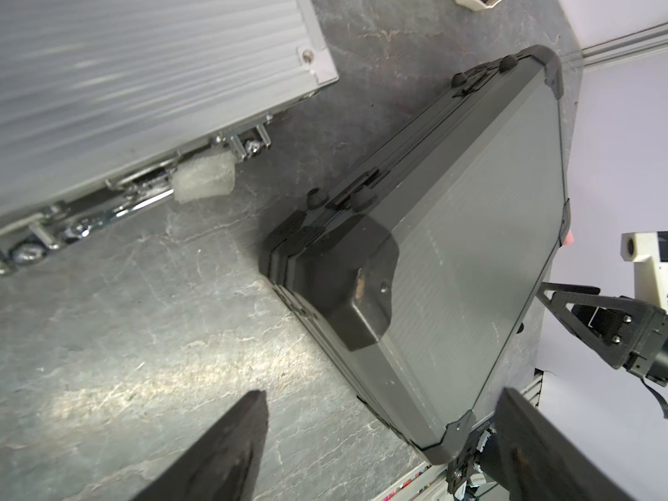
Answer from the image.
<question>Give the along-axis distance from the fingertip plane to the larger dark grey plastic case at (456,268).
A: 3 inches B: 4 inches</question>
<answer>B</answer>
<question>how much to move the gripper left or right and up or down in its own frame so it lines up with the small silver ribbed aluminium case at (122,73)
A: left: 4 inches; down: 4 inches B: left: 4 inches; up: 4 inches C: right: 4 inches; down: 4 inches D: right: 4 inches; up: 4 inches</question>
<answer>B</answer>
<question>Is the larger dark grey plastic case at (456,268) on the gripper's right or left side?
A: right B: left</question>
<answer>A</answer>
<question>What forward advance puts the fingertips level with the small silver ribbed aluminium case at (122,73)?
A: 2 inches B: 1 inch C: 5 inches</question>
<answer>A</answer>
